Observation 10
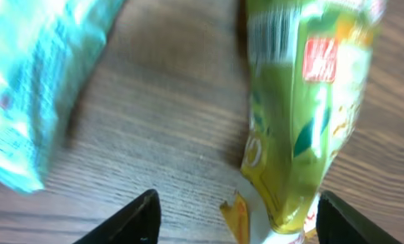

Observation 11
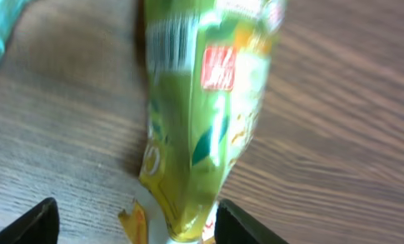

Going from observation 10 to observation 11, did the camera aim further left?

no

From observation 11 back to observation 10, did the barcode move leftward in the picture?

no

